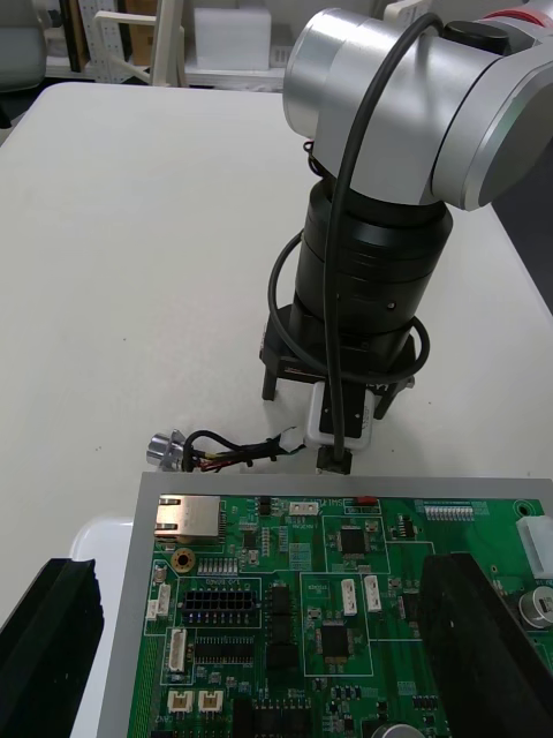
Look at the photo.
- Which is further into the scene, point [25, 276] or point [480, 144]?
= point [25, 276]
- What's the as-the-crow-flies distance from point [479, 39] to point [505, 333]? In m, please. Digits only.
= 0.342
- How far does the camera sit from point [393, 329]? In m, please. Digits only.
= 0.299
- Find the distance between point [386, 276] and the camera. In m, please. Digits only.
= 0.261
